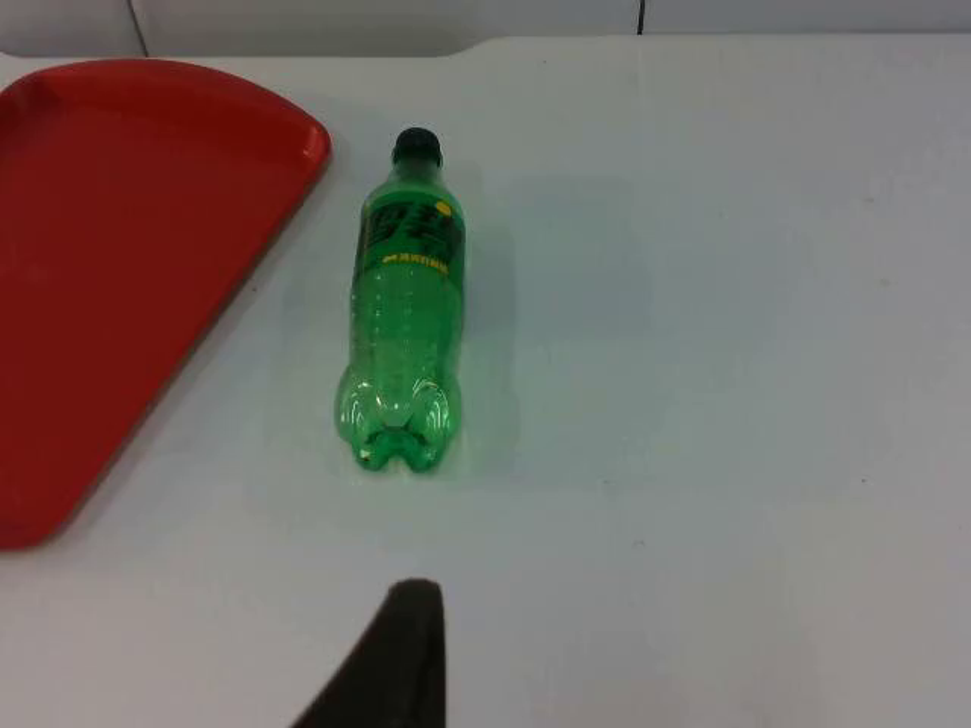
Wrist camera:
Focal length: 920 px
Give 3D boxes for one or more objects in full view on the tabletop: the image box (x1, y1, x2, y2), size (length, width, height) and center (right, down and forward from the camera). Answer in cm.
- green plastic bottle: [335, 129, 464, 472], [23.3, 5.8, 5.9], [-4.2, -4.7, 51.7] cm

